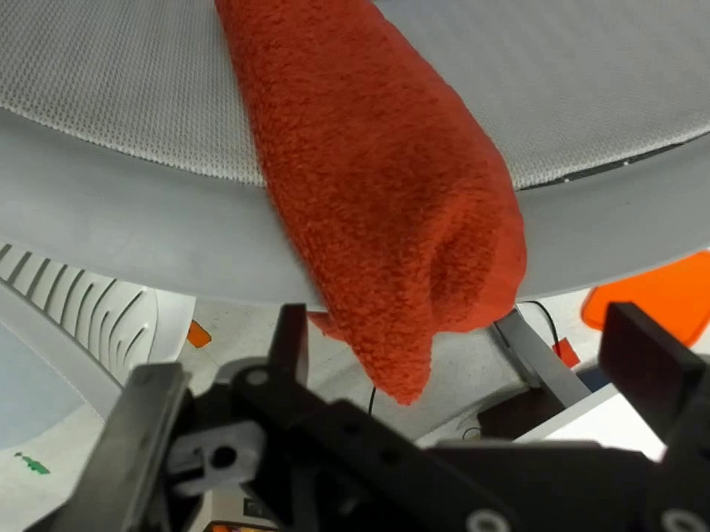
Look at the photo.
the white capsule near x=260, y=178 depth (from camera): No white capsule in view.
pixel of the towel: x=376, y=162
farther from viewpoint the spot at pixel x=251, y=340 vs the spot at pixel x=435, y=285: The spot at pixel x=251, y=340.
